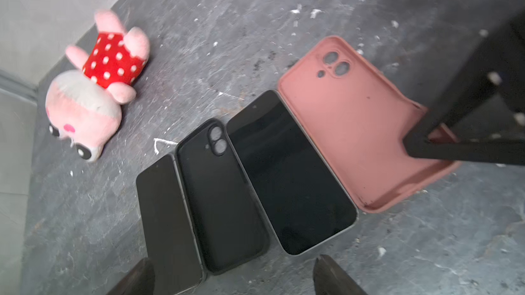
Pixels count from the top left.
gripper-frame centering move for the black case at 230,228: 2 mm left, 77 mm down.
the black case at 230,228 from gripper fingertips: 127 mm.
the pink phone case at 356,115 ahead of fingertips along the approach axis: 126 mm.
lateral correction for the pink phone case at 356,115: Right.
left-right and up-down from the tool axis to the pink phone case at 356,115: 112 mm right, 27 mm up.
